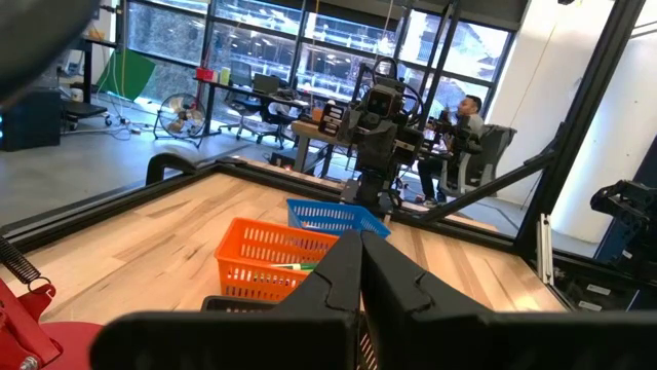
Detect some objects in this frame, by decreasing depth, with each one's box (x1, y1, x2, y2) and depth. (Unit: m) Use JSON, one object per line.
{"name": "green panel", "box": [99, 49, 155, 101], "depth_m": 4.171}
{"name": "gray office chair", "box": [225, 61, 261, 140], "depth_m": 4.070}
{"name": "black computer monitor", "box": [230, 61, 252, 86], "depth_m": 4.070}
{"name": "red box", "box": [196, 68, 215, 81], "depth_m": 3.977}
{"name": "black computer monitor", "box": [254, 73, 279, 95], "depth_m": 3.786}
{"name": "blue plastic basket", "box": [287, 199, 390, 238], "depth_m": 0.605}
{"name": "orange plastic basket", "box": [215, 218, 338, 301], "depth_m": 0.460}
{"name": "wooden desk", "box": [28, 174, 564, 324], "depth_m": 0.424}

